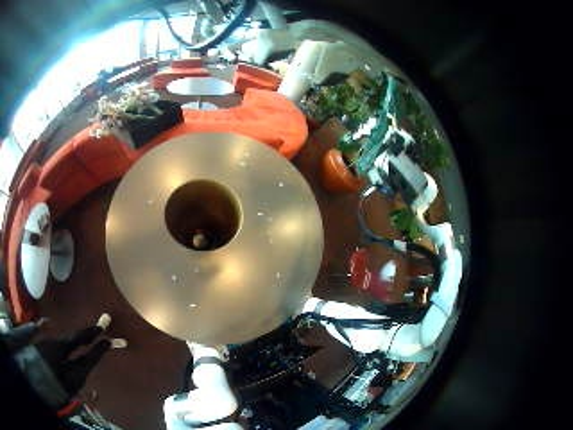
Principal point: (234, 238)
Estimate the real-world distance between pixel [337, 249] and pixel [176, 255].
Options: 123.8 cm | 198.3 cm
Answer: 198.3 cm
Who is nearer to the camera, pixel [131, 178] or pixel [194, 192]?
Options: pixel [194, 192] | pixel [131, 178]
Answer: pixel [194, 192]
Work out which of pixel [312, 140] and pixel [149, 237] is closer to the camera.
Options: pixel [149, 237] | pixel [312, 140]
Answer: pixel [149, 237]
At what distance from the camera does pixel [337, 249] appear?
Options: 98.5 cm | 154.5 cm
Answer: 154.5 cm
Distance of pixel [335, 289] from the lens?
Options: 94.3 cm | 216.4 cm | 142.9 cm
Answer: 142.9 cm
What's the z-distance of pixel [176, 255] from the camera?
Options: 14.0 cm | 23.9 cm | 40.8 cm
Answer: 40.8 cm
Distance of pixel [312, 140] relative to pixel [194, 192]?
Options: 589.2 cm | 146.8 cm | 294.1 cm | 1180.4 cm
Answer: 294.1 cm
